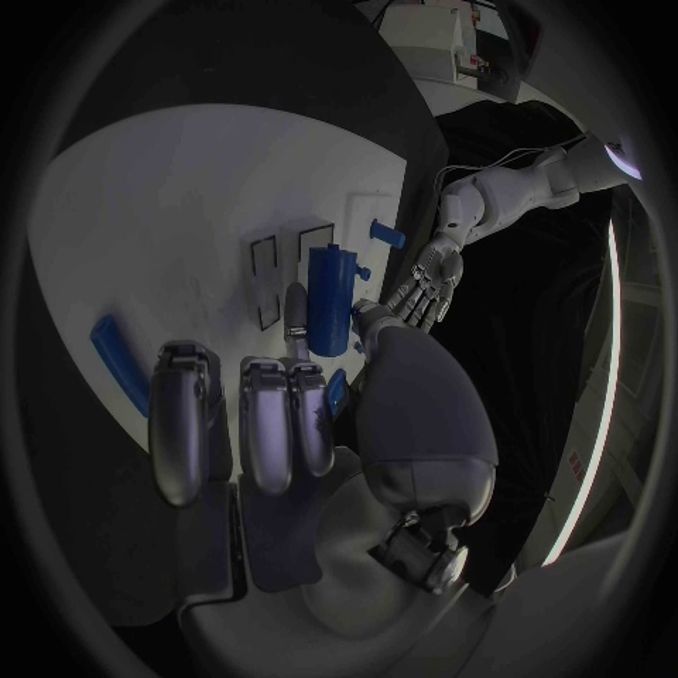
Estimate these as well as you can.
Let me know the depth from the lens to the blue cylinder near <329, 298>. Roughly 12 cm.
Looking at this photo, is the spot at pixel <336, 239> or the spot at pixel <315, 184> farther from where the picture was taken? The spot at pixel <336, 239>.
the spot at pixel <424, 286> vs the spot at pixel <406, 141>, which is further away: The spot at pixel <424, 286>.
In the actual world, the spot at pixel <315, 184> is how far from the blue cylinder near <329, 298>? Roughly 8 cm.
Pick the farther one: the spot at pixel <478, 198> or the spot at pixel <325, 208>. The spot at pixel <478, 198>.
